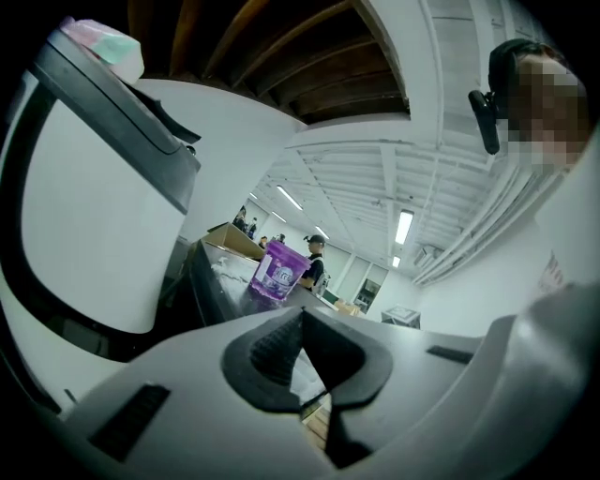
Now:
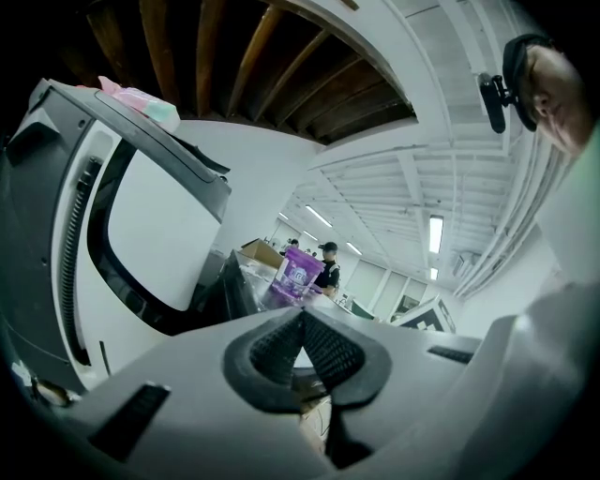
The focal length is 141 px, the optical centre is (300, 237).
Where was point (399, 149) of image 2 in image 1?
[384, 142]
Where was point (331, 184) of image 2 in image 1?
[306, 166]
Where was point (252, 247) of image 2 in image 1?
[221, 233]
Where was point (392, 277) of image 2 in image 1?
[356, 262]
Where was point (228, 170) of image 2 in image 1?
[198, 138]
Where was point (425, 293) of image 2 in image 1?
[386, 278]
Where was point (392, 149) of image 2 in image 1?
[376, 140]
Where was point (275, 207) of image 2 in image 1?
[246, 187]
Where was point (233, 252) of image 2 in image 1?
[201, 243]
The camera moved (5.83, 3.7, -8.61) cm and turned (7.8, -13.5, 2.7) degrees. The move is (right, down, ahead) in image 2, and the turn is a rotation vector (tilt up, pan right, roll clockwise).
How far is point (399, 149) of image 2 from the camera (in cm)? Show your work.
In image 1: (384, 142)
Lens distortion: too large to triangulate
Depth: about 110.3 cm
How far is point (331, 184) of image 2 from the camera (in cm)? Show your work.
In image 1: (306, 166)
Lens distortion: small
With the camera's turn undone = (306, 166) rotated by (-7.8, 13.5, -2.7) degrees = (336, 186)
Shift in x = 336 - 331 = 5 px, too small to triangulate
Depth: about 282.5 cm
